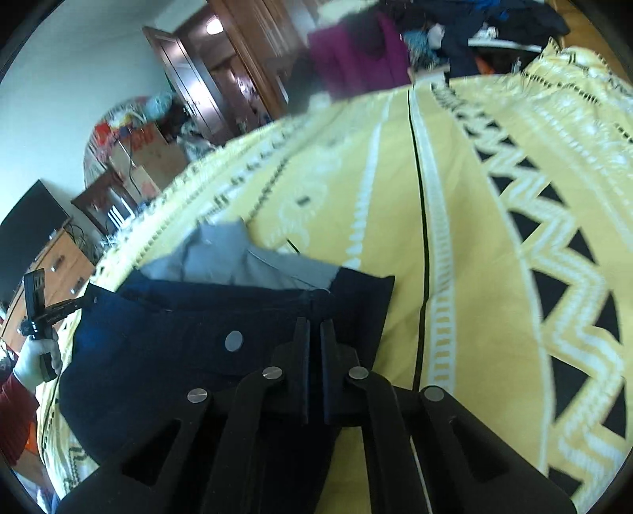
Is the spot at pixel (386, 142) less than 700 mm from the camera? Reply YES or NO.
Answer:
YES.
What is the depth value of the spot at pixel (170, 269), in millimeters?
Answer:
328 mm.
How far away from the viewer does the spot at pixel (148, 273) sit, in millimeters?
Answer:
357 mm.
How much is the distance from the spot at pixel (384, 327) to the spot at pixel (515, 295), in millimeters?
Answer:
97 mm.
